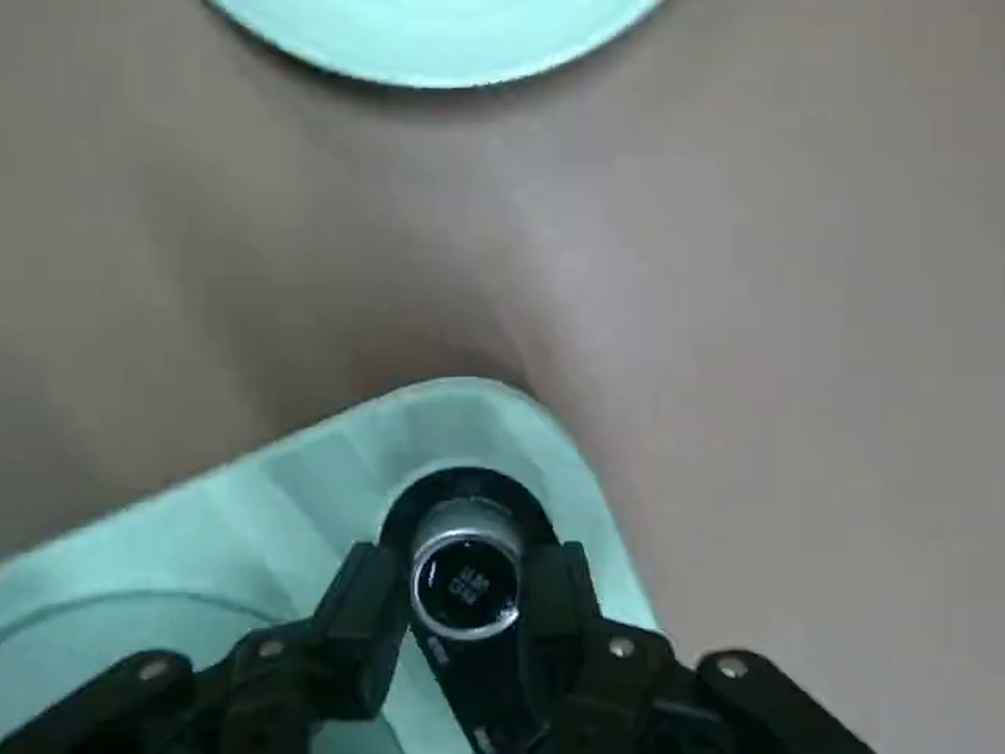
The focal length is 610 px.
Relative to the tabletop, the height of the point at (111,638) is 6.1cm.
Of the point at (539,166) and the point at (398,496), the point at (398,496) is higher.
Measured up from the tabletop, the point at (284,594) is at 5.5cm.
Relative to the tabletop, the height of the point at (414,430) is 5.4cm.
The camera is 22.6cm above the tabletop.
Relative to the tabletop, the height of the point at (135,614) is 6.0cm.
